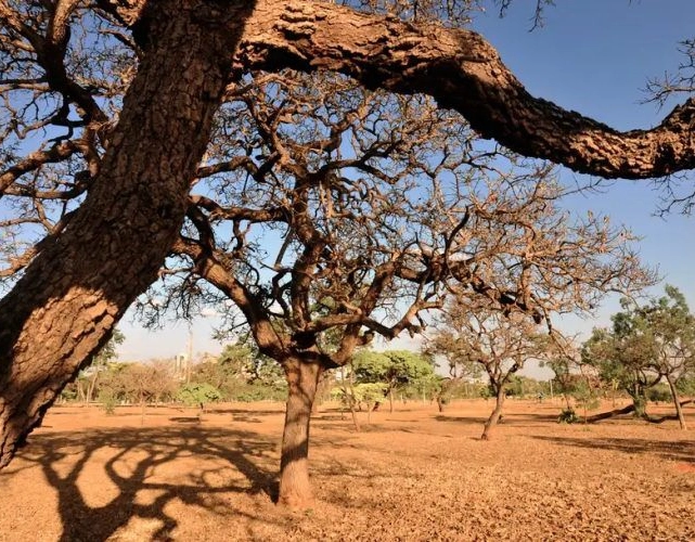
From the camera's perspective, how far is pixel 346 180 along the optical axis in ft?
30.6

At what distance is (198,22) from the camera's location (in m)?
2.05

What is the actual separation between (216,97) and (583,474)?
13.6m

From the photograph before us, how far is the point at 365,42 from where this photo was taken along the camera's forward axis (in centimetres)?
254

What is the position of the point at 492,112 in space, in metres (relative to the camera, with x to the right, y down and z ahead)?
(0.79, -0.87, 2.60)

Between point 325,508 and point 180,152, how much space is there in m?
8.77

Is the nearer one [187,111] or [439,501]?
[187,111]

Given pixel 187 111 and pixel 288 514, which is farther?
pixel 288 514

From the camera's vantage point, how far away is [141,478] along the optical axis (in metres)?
11.9

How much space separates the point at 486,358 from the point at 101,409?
44037mm

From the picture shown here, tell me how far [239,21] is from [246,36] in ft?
0.33

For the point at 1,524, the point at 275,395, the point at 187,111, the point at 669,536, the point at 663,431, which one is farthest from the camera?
the point at 275,395

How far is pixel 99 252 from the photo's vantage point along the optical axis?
1.68m

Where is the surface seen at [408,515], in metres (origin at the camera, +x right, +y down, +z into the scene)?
(1.10, 4.42, 8.61)

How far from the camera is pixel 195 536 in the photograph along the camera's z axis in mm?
7730

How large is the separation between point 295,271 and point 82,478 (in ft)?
27.9

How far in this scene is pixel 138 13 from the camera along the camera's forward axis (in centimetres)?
226

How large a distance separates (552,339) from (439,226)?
9.37 feet

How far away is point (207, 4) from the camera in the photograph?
6.86 ft

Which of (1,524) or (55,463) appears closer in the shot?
(1,524)

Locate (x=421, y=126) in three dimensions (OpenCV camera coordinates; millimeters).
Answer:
(1367, -2683, 8820)

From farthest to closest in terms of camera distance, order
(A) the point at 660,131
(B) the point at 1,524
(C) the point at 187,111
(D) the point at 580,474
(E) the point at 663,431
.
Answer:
(E) the point at 663,431 > (D) the point at 580,474 > (B) the point at 1,524 > (A) the point at 660,131 > (C) the point at 187,111

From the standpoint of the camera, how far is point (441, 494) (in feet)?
33.3
